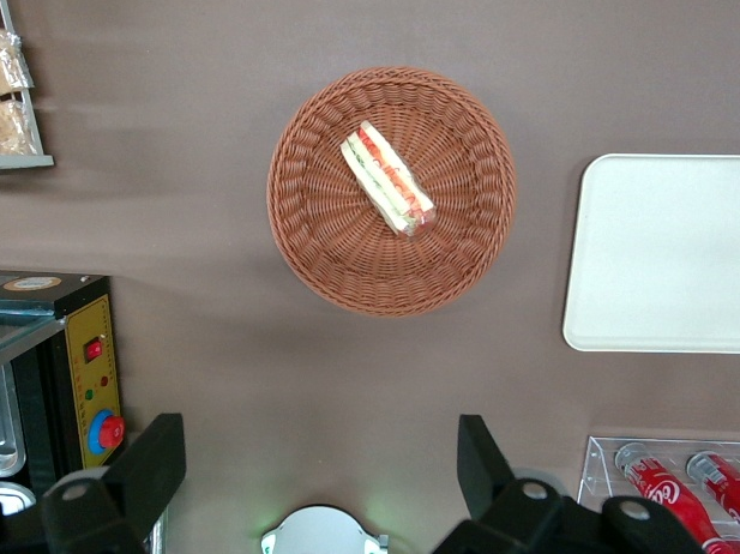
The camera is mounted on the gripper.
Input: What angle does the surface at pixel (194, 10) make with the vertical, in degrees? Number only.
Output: 90
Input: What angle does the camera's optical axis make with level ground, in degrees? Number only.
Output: 74
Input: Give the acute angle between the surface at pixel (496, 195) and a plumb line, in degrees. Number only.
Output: 31
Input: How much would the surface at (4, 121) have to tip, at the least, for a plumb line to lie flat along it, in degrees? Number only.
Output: 75
